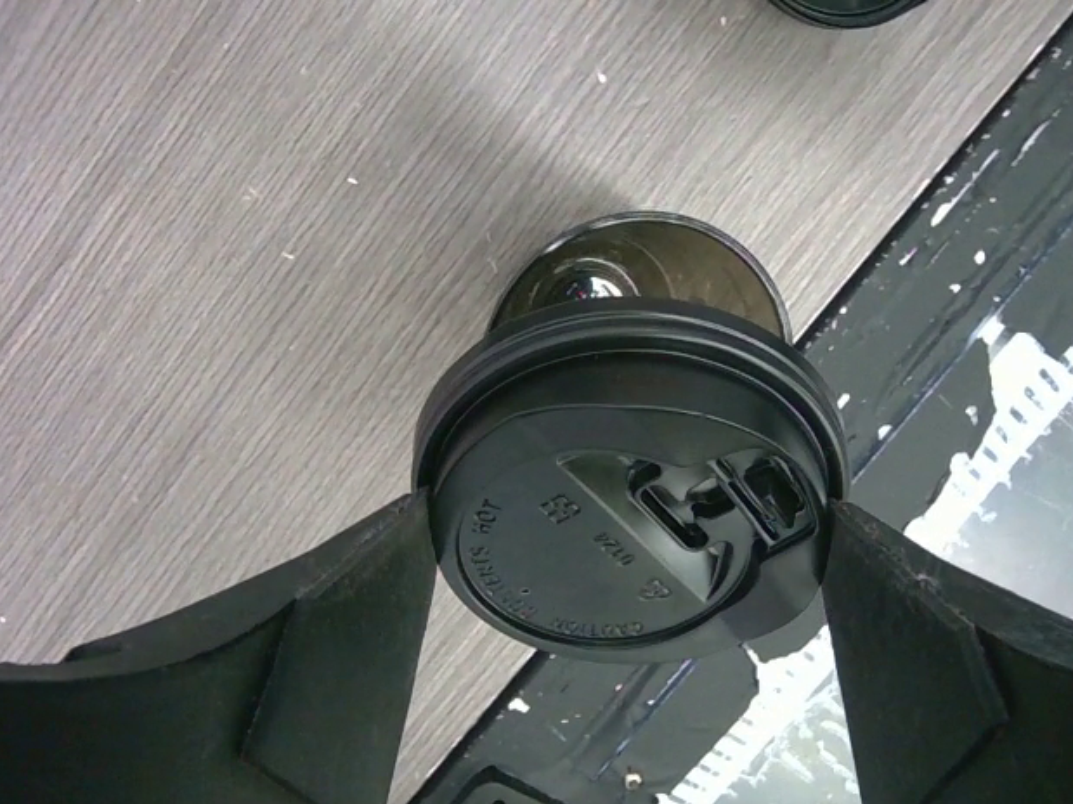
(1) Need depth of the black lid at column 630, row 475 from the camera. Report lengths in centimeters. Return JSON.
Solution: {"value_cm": 13.5}
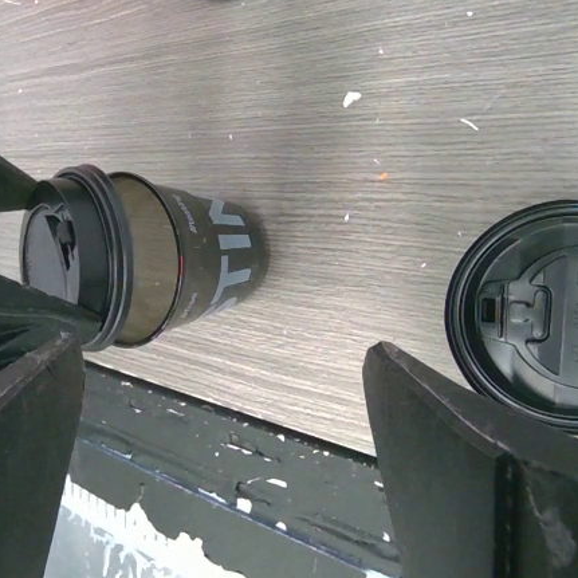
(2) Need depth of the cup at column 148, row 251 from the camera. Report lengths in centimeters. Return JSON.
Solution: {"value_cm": 25.9}
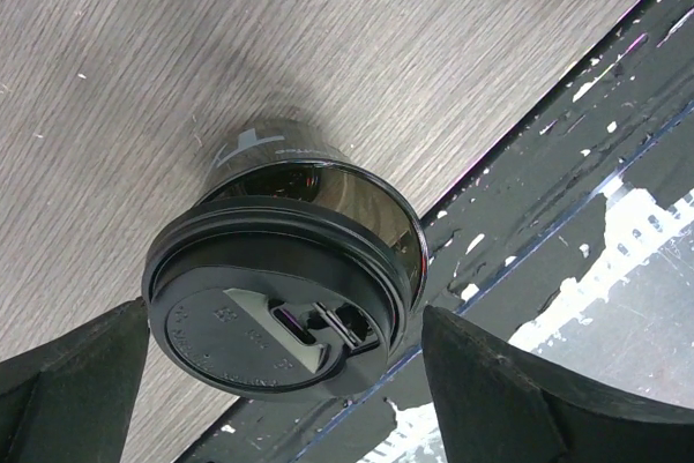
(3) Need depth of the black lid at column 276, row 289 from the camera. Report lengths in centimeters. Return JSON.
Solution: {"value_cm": 14.0}
